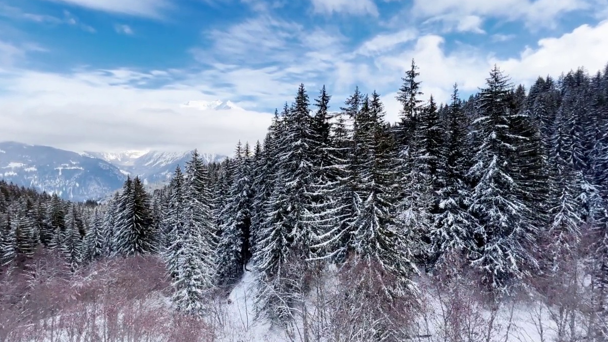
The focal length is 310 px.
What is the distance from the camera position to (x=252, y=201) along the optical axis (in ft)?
133

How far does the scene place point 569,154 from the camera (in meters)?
51.2

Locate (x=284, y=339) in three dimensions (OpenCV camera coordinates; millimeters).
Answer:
(-1757, 14836, 27073)

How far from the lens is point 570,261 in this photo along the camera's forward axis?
23.9m

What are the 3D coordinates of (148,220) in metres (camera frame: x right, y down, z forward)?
(-21.62, 6.89, 42.15)

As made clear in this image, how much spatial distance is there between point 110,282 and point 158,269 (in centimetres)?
594

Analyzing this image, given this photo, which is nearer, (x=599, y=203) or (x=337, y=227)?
(x=337, y=227)

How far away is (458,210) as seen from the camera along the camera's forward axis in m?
27.1

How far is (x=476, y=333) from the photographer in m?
17.4

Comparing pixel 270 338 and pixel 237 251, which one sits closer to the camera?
pixel 270 338

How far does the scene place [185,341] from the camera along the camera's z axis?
21.9 metres

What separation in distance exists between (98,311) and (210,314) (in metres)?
10.1

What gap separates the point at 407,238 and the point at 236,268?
26.4m

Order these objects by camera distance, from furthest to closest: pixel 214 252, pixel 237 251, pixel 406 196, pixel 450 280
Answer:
pixel 237 251
pixel 214 252
pixel 406 196
pixel 450 280

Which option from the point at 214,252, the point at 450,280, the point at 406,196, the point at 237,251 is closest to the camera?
the point at 450,280

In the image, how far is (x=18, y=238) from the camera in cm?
5044

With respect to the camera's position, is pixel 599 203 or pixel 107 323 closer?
pixel 107 323

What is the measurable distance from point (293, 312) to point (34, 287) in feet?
116

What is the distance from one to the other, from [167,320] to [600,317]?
33.2m

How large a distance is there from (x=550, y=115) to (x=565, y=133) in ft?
56.8

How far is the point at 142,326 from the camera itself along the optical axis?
2196cm

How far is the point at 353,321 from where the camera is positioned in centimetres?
1653

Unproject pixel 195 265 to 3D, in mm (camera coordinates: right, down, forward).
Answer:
(-11368, 9934, 31878)
